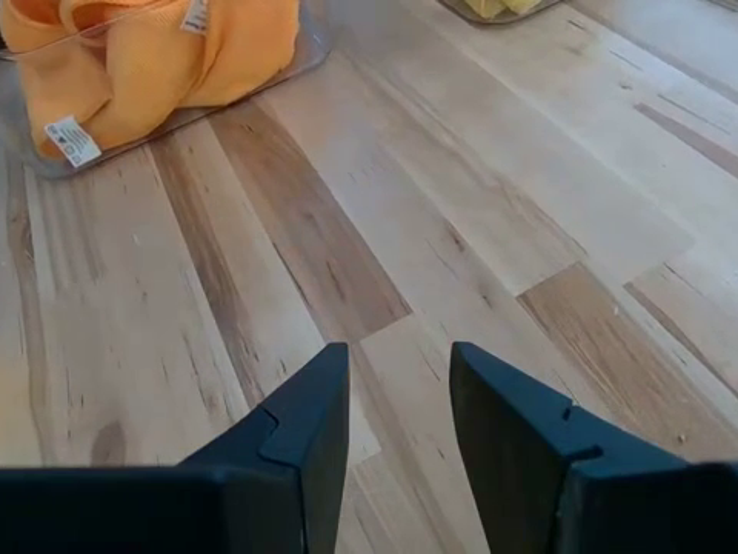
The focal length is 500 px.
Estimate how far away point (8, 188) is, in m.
0.349
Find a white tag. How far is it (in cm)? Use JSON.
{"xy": [71, 139], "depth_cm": 32.5}
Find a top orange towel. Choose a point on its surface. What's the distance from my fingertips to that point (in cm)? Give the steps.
Where the fingertips would meet: at (410, 363), depth ≈ 10.9 cm
Top orange towel: at (126, 60), depth ≈ 31.0 cm
Ahead = object depth - fingertip depth = 31.0 - 10.9 = 20.1 cm
Right of the fingertips ≈ -15.8 cm
Down from the fingertips ≈ -15.5 cm
Total distance = sqrt(ahead^2 + right^2 + down^2) = sqrt(20.1^2 + (-15.8)^2 + (-15.5)^2) = 29.9 cm
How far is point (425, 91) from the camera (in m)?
0.333
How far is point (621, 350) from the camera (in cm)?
21.4
